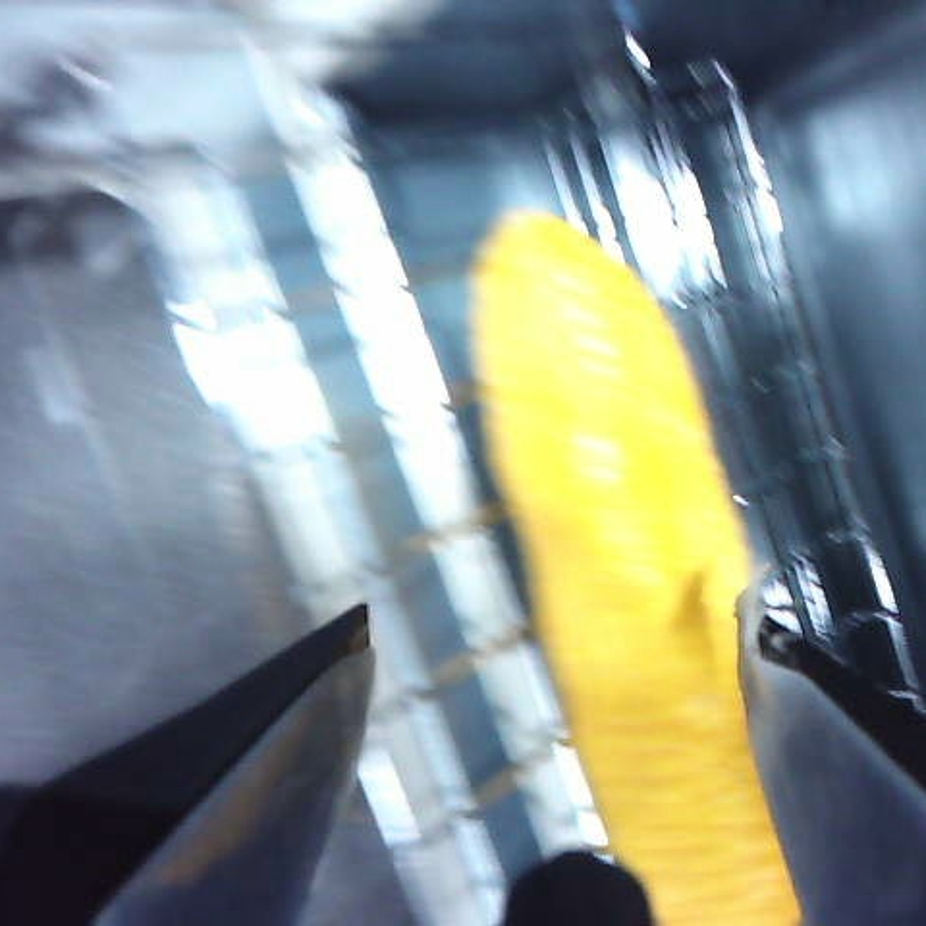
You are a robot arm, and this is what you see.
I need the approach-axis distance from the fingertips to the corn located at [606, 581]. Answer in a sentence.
Only counting the approach direction, the corn located at [606, 581] is forward of the fingertip plane by 3.4 cm.
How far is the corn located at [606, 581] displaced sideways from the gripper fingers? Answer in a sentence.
The lateral offset of the corn located at [606, 581] from the gripper fingertips is 0.9 cm to the right.
